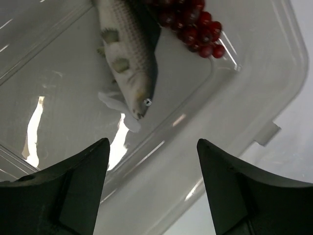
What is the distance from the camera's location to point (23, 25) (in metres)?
0.208

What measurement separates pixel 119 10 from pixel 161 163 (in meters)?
0.221

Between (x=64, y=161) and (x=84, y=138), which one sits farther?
(x=84, y=138)

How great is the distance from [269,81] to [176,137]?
158 millimetres

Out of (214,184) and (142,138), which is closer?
(214,184)

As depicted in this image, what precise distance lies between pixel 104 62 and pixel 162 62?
0.080m

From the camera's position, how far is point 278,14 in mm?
228

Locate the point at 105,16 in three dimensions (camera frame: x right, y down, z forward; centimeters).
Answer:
(-5.7, -11.4, 21.0)

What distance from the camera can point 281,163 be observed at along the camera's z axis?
40.8cm

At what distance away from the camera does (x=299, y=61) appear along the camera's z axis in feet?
0.797

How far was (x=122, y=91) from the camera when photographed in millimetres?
233

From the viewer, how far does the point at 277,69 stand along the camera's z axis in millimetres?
264

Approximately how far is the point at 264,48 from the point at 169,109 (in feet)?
0.531

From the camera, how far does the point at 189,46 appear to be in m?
0.264

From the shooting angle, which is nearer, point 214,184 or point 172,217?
point 214,184

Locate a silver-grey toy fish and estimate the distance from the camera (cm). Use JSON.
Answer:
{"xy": [129, 59], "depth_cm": 21.4}

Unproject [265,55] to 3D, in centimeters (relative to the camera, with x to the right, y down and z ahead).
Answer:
(15.8, -9.3, 27.6)

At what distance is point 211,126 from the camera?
0.325m
